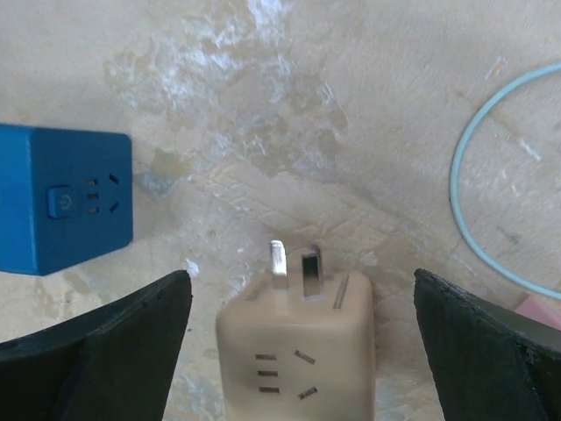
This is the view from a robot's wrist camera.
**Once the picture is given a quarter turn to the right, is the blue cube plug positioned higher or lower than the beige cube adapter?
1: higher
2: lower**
1: higher

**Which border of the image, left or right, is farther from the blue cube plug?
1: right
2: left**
1: right

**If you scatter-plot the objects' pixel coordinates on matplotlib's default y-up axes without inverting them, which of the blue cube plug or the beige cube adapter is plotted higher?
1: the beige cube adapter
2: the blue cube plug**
1: the beige cube adapter

